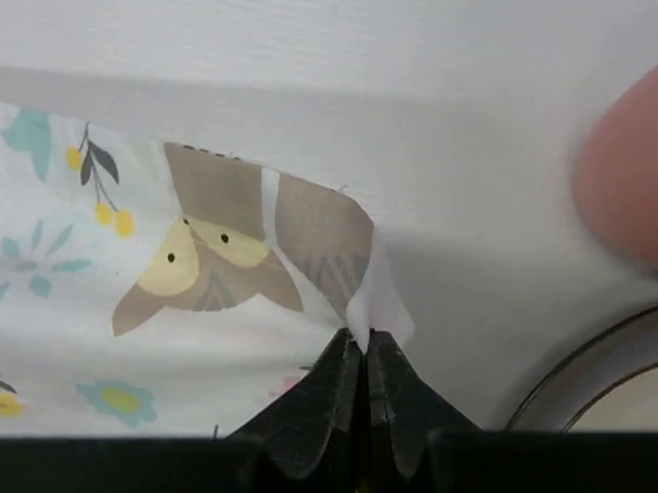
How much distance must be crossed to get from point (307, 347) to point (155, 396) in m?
0.064

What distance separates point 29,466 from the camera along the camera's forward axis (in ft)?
0.112

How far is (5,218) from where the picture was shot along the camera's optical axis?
0.243m

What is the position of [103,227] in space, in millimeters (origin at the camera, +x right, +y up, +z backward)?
(-87, 7, -237)

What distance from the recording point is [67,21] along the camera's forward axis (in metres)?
0.276

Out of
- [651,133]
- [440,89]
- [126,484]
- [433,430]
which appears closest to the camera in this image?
[126,484]

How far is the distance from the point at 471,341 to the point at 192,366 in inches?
4.74

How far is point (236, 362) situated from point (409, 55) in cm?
15.5

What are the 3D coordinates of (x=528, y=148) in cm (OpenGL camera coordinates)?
(9.1, 4.4, -26.6)

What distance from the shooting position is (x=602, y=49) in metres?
0.267

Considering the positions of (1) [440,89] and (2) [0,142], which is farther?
(1) [440,89]

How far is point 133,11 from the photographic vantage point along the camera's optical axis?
0.275 meters

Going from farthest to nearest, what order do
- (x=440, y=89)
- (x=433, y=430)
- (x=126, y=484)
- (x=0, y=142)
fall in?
(x=440, y=89)
(x=0, y=142)
(x=433, y=430)
(x=126, y=484)

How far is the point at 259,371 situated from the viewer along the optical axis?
0.219m

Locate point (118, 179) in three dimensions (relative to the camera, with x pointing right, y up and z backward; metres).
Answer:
(-0.081, 0.026, -0.234)

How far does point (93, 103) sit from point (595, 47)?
0.229 meters

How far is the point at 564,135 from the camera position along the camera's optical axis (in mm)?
265

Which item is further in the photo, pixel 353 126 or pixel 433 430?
pixel 353 126

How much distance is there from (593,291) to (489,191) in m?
0.065

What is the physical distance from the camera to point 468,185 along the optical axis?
266 mm

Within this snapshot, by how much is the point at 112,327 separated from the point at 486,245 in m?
0.159

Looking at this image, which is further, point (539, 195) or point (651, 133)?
point (539, 195)

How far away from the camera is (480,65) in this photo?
26.9 centimetres
